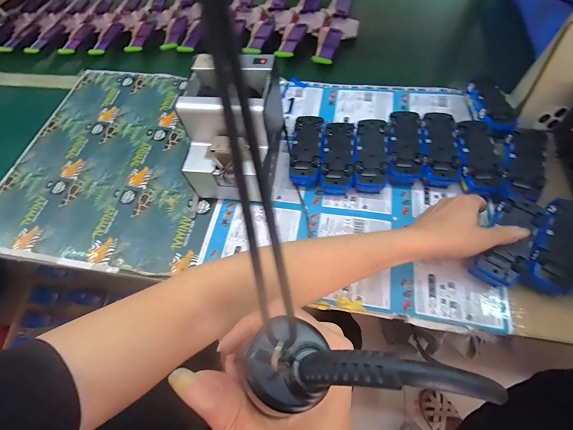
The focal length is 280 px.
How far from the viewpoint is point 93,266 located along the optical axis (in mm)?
444

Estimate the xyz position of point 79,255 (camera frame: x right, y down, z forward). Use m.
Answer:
(-0.337, 0.066, 0.458)

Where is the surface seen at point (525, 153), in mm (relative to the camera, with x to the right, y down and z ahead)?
(368, -95, 434)

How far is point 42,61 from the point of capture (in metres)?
0.77

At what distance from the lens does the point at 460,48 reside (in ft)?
2.72

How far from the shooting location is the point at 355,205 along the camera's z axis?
45.5cm

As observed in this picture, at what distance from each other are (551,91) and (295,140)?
16.05 inches

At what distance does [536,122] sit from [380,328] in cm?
78.8

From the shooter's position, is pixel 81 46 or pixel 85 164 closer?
pixel 85 164

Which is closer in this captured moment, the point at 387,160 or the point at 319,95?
the point at 387,160

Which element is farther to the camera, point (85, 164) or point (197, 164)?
point (85, 164)

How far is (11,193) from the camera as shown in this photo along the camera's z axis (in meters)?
0.53

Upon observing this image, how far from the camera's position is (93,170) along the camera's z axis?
0.54m

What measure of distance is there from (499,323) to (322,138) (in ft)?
1.18

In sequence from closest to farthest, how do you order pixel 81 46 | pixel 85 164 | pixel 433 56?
pixel 85 164 → pixel 81 46 → pixel 433 56

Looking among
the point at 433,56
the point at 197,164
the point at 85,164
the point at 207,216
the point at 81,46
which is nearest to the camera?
the point at 197,164

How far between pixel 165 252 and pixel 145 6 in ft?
2.42

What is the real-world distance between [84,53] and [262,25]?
0.49 metres

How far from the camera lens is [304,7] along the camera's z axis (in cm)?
68.9

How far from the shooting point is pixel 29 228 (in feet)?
1.62

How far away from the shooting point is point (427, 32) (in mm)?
827

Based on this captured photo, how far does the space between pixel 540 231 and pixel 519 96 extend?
0.965 feet

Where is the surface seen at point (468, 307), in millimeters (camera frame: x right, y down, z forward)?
(241, 122, 372)
